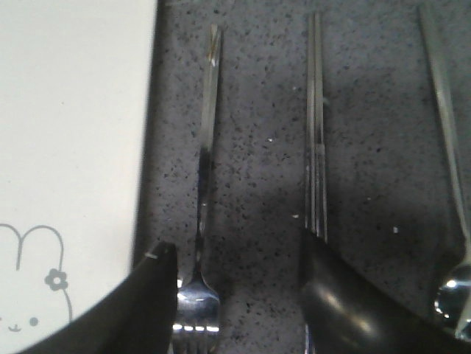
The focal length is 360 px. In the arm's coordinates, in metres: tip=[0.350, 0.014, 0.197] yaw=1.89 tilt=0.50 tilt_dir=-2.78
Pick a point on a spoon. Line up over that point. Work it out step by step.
Spoon: pixel (452, 304)
Going straight down, the gripper lands at: (245, 249)
Error right in the picture ≈ 0.106 m
Error up in the picture ≈ -0.031 m
Picture right, in the arm's axes = (cos(yaw), sin(yaw)) = (cos(1.89), sin(1.89)) = (-0.314, 0.949)
Picture up, in the arm's axes = (-sin(yaw), cos(yaw)) = (-0.949, -0.314)
Move = error right * picture right + error up * picture up = 0.106 * (-0.314, 0.949) + (-0.031) * (-0.949, -0.314) = (-0.004, 0.110) m
New position = tip + move = (0.350, 0.014) + (-0.004, 0.110) = (0.346, 0.124) m
Length of the move = sqrt((-0.004)^2 + 0.110^2) = 0.110 m
Already lined up (within 0.02 m)? 0.110 >= 0.02, so no
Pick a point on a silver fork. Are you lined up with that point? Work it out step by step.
Silver fork: pixel (196, 320)
Going straight down, the gripper lands at: (245, 249)
Error right in the picture ≈ -0.026 m
Error up in the picture ≈ -0.035 m
Picture right, in the arm's axes = (cos(yaw), sin(yaw)) = (cos(1.89), sin(1.89)) = (-0.314, 0.949)
Picture up, in the arm's axes = (-sin(yaw), cos(yaw)) = (-0.949, -0.314)
Move = error right * picture right + error up * picture up = -0.026 * (-0.314, 0.949) + (-0.035) * (-0.949, -0.314) = (0.041, -0.014) m
New position = tip + move = (0.350, 0.014) + (0.041, -0.014) = (0.391, 0.000) m
Length of the move = sqrt(0.041^2 + (-0.014)^2) = 0.043 m
Lined up (within 0.02 m)? 0.043 >= 0.02, so no
